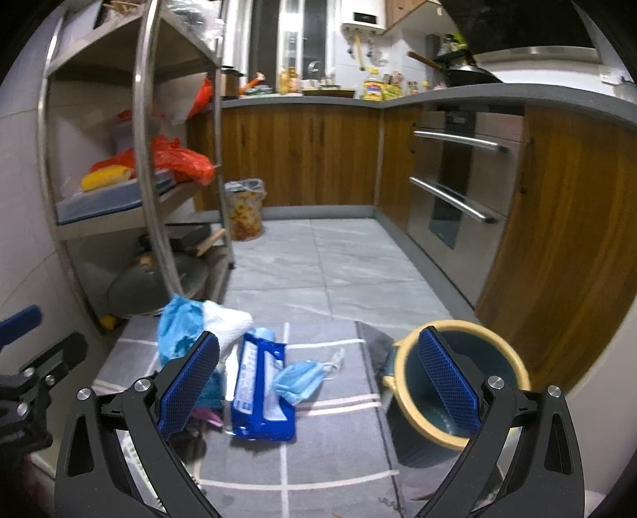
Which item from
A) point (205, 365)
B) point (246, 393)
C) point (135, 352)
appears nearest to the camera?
point (205, 365)

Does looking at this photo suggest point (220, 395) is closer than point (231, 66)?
Yes

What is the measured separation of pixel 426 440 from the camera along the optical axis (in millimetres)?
285

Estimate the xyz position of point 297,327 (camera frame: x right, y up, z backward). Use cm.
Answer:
(-4.1, -11.8, -44.5)

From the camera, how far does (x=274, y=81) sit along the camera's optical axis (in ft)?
5.201

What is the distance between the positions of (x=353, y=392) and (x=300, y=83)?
2048mm

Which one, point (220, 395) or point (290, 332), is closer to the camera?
point (220, 395)

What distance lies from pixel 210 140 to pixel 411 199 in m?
1.169

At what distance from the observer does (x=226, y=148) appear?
4.135 ft

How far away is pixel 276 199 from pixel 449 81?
119.1 cm

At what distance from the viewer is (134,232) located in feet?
2.530

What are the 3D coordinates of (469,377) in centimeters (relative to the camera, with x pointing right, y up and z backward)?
(5.4, -4.1, -6.9)

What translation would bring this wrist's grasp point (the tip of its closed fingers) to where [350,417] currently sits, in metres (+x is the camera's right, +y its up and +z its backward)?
(0.043, -0.175, -0.158)

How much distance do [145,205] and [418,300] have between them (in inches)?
35.54

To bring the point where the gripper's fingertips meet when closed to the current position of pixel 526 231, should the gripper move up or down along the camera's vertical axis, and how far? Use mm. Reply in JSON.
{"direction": "up", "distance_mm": 116}

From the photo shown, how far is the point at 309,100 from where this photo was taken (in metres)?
1.163

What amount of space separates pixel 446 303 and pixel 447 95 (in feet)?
2.500

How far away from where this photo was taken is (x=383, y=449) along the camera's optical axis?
0.241 metres

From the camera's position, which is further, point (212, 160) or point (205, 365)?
point (212, 160)

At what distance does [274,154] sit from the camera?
132.4cm

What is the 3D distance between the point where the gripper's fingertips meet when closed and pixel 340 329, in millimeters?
325

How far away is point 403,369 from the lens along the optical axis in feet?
1.056

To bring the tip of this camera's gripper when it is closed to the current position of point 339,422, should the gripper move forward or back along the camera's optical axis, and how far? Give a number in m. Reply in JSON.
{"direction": "forward", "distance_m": 0.153}

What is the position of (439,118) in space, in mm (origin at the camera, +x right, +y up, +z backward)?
(454, 546, -725)

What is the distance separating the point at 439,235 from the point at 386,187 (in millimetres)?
610

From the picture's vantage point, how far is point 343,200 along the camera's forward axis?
152.5 centimetres

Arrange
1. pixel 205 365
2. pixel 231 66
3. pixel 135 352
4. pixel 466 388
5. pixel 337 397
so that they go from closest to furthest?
pixel 466 388 → pixel 205 365 → pixel 337 397 → pixel 135 352 → pixel 231 66
